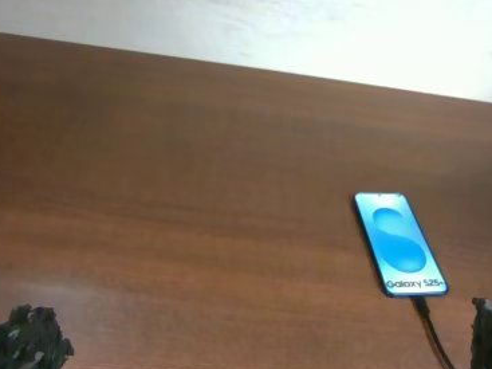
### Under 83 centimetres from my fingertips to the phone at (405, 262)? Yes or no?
Yes

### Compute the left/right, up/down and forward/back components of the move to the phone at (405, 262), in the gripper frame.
Right by 15.7 centimetres, down by 24.2 centimetres and forward by 34.3 centimetres

